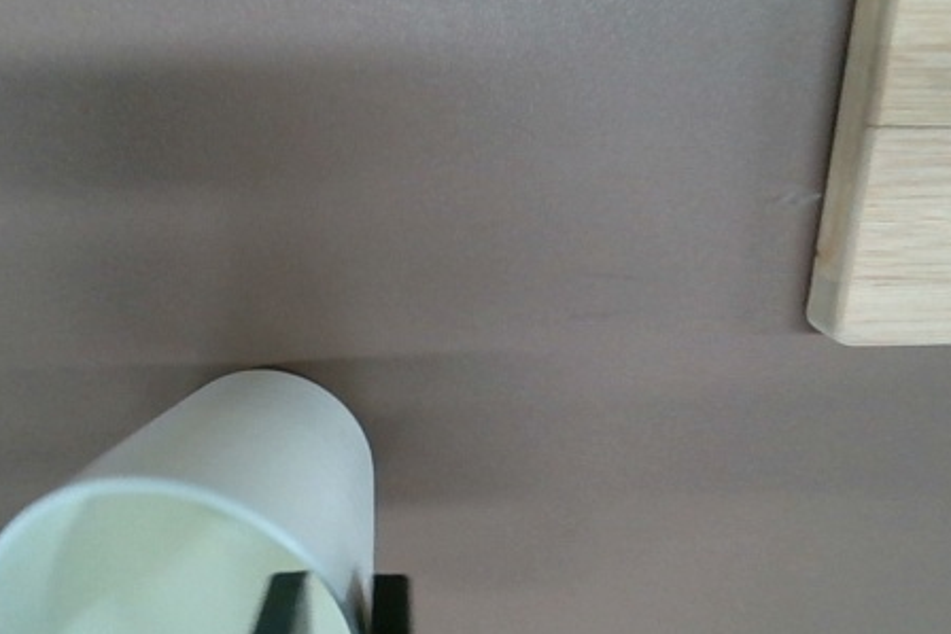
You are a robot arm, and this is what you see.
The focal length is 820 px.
How should I move — left/right, up/down — so the gripper aims at the wooden cutting board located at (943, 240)? Answer: Right 14.5 cm / up 7.4 cm.
Find: distance between gripper tips and the cup. Answer: 5.1 cm.
how far forward must the claw go to be level with the wooden cutting board Answer: 4.2 cm.
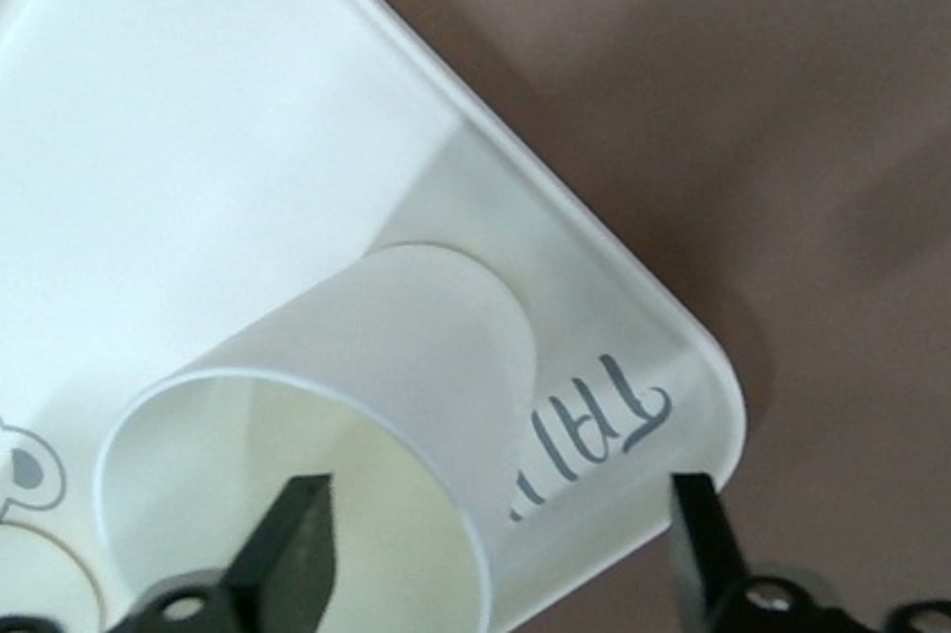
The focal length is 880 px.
How should I move — left/right, up/down — so the gripper aims at the cup located at (384, 381)? Answer: Left 1.9 cm / up 2.8 cm.
Find: distance between gripper tips and the tray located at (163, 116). Answer: 13.7 cm.
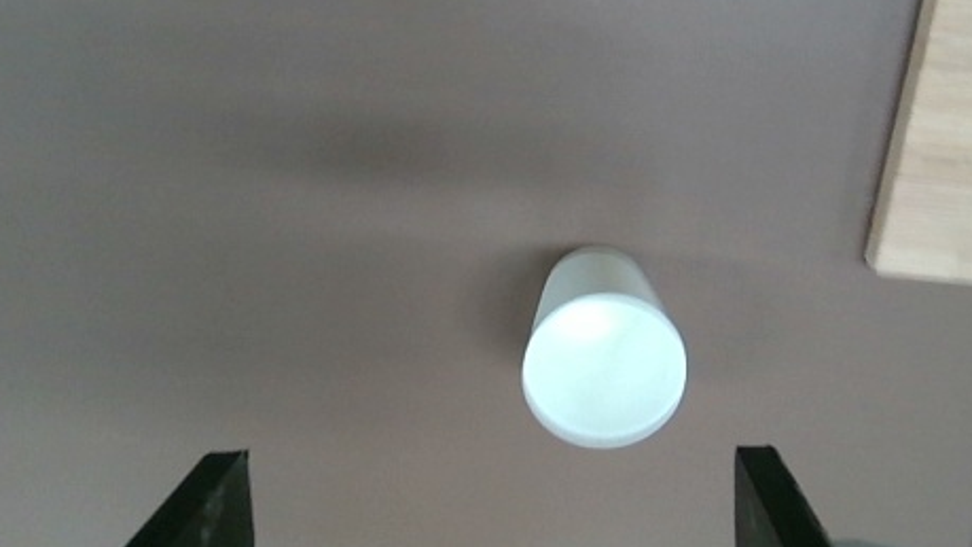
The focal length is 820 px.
Find: distance between gripper tips and the cup. Answer: 21.7 cm.
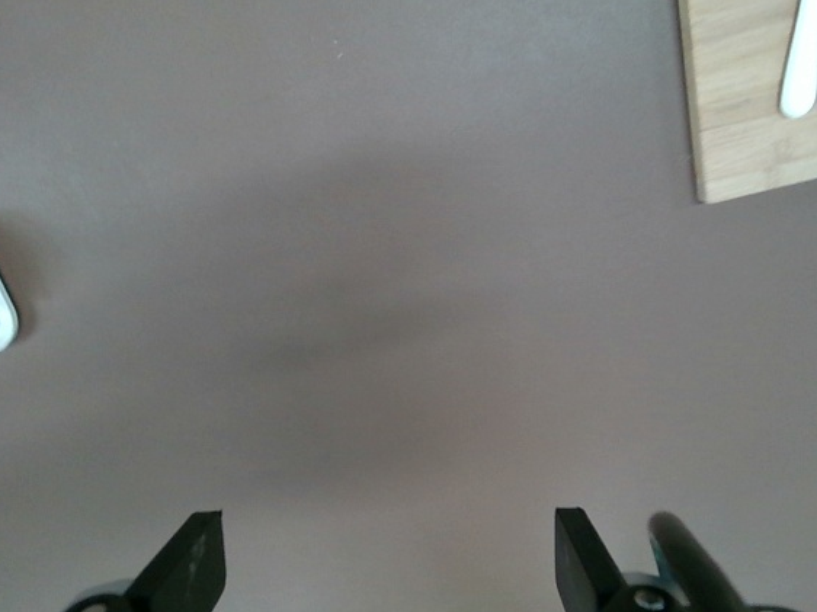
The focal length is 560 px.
Find: distance between gripper tips and the wooden cutting board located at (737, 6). Answer: 40.6 cm.
